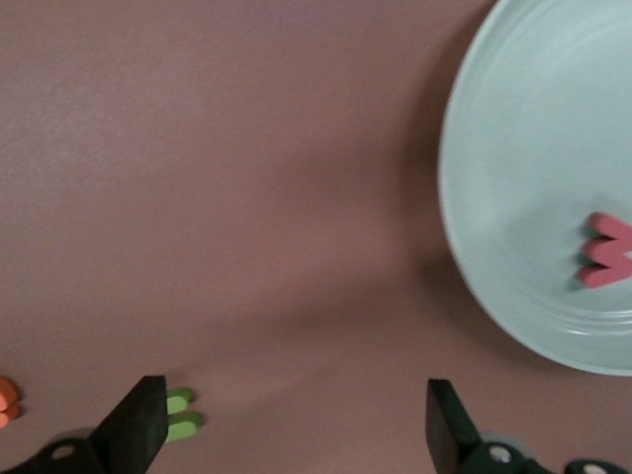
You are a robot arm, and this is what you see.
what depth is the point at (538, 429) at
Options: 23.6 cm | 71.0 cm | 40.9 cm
23.6 cm

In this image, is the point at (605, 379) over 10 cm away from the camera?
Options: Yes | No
Yes

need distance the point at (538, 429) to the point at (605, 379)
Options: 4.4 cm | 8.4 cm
4.4 cm

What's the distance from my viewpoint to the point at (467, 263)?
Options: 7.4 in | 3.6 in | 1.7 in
7.4 in

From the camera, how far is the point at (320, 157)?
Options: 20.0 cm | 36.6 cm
20.0 cm

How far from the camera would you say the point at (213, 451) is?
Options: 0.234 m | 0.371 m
0.234 m

